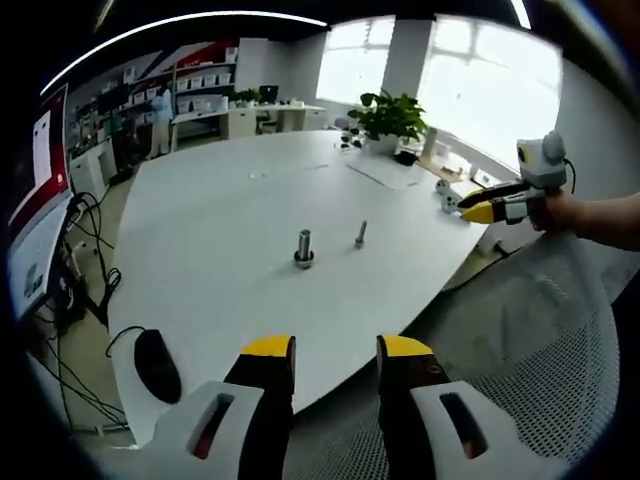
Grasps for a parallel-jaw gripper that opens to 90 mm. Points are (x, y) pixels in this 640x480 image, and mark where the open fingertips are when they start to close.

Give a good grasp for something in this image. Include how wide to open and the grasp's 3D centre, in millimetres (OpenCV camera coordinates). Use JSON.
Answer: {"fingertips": [[286, 250], [321, 246]], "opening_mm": 60, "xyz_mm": [-48, 9, 346]}

